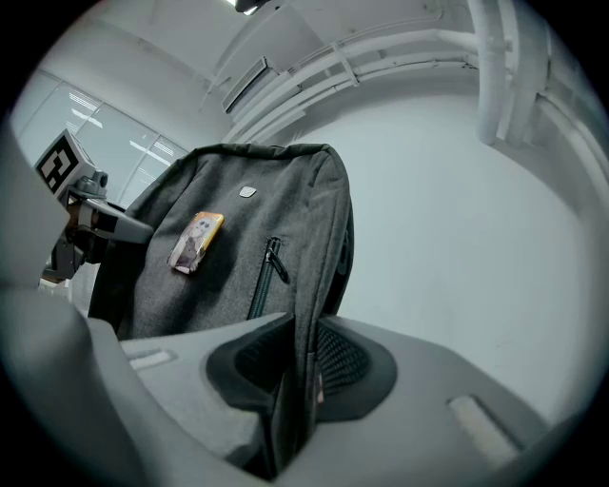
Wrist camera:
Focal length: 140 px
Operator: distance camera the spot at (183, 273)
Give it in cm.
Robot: 12.9 cm
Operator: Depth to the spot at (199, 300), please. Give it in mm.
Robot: 125 mm
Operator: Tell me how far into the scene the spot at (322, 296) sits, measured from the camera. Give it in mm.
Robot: 103 mm
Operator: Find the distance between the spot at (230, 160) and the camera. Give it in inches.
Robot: 8.1 in
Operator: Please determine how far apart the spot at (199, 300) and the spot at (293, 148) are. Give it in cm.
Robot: 23.0 cm
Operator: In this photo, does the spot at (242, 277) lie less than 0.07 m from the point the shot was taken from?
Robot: No
